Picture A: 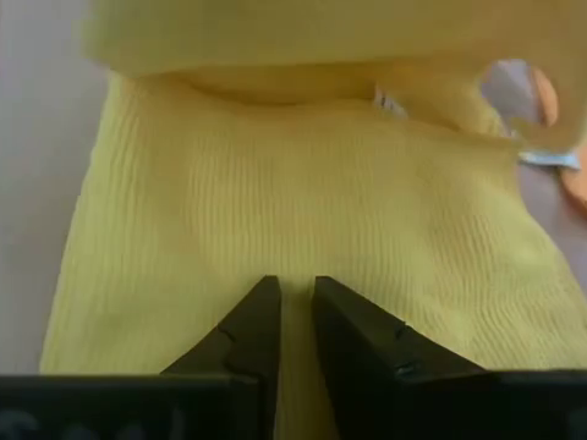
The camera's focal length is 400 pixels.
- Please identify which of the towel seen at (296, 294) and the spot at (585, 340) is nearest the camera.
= towel seen at (296, 294)
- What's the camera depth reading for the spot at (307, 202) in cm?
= 11.6
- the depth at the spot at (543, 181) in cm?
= 18.6
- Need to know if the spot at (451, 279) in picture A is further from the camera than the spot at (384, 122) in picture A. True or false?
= false
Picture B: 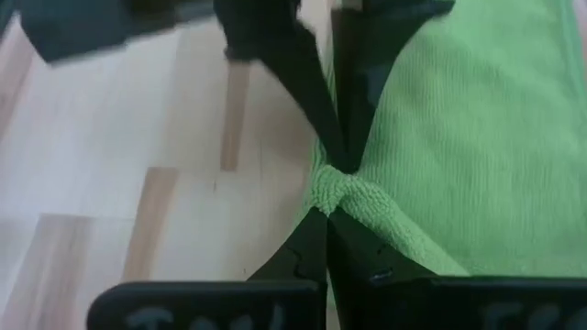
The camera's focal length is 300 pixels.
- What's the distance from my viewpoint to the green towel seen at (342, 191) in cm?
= 11.6
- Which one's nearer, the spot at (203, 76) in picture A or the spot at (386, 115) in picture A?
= spot at (203, 76) in picture A
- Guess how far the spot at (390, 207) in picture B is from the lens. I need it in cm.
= 12.7
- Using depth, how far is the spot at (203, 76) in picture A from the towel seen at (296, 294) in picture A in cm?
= 7.4
